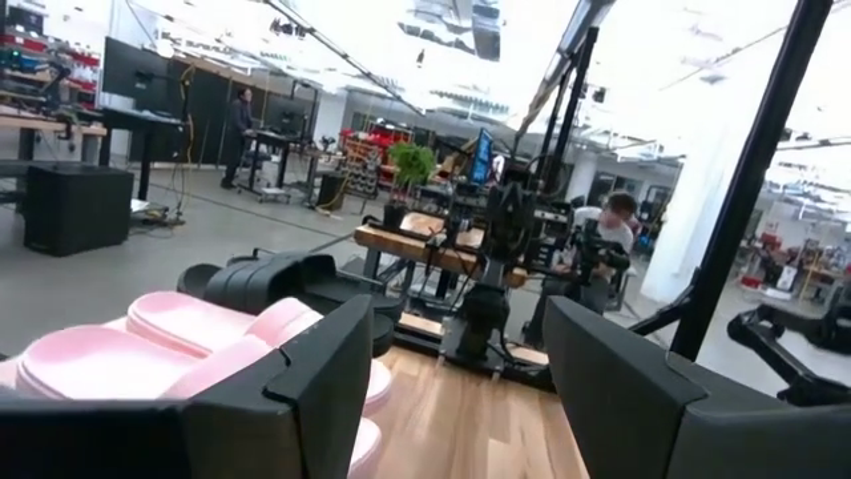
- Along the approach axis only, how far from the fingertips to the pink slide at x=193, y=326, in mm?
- 239 millimetres.
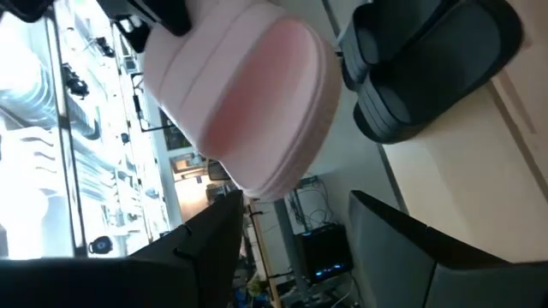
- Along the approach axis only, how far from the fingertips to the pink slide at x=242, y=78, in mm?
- 50 millimetres.
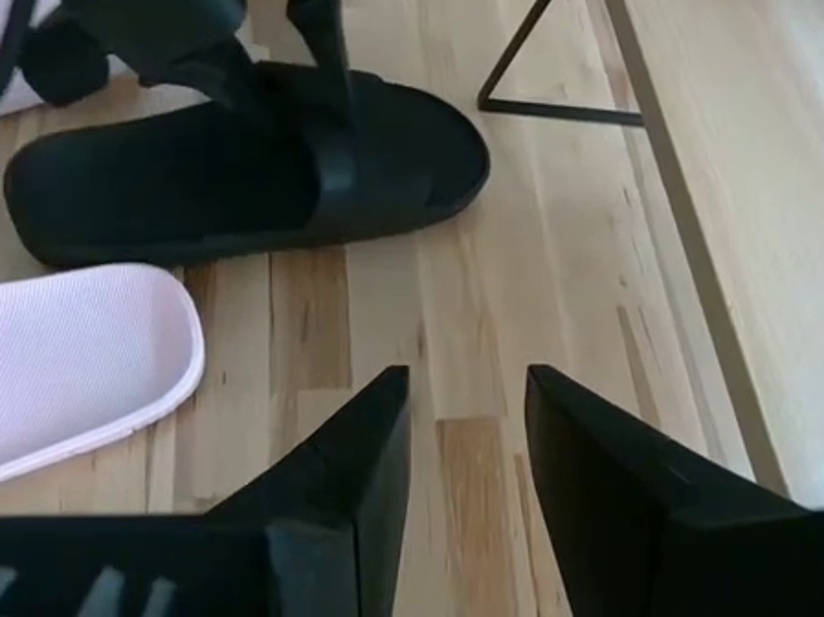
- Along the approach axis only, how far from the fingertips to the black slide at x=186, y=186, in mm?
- 206 millimetres.
